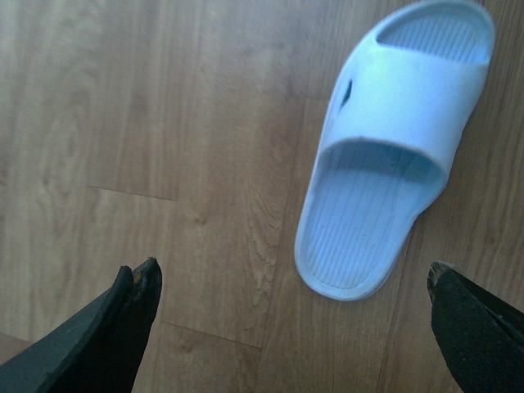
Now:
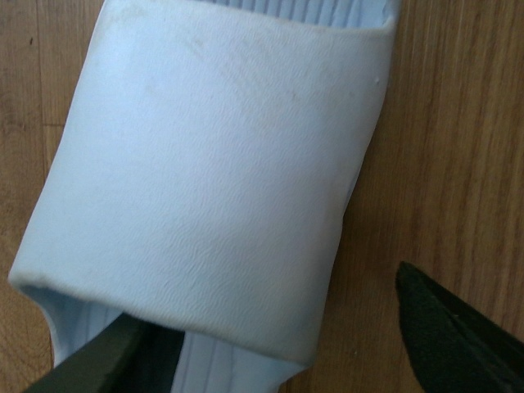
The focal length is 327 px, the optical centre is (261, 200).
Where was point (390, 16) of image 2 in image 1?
[487, 59]
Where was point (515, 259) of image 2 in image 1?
out of view
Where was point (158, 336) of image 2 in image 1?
on the gripper
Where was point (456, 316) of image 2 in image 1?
on the gripper
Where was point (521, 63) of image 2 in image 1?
out of view
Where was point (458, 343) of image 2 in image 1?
on the gripper
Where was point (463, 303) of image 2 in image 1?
on the gripper
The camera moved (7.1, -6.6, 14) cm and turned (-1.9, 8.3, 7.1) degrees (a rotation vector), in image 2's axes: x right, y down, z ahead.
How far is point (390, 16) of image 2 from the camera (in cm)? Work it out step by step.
Match in image 1: (487, 59)
Lens distortion: small
Corrected for the turn = (487, 59) rotated by (1.9, -8.3, -7.1) degrees = (408, 35)
Disparity in y = 35 - 16 = 19 px
Pixels from centre = 35 - 200 = -165 px
Depth = (focal length * move down - pixels from centre * move ahead) / disparity = (327 * (-6.6) - (-165) * 14) / 19 = (-2158.2 - (-2310)) / 19 = 151.8 / 19 = 8.0 cm
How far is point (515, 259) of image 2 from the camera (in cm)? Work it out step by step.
Match in image 1: out of view, so can't triangulate
Depth by eye ≈ 11.4 cm
